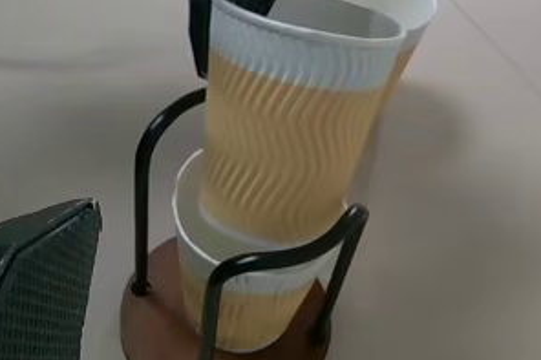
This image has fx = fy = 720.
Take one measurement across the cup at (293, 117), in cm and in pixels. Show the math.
True size ~ 5.8 cm
Opposite edges: (207, 112), (371, 123)
Size in the image = sqrt((371 - 207)**2 + (123 - 112)**2) = 164 px
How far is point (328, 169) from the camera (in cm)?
25.7
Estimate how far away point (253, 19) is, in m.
0.226
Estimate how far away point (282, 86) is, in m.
0.232
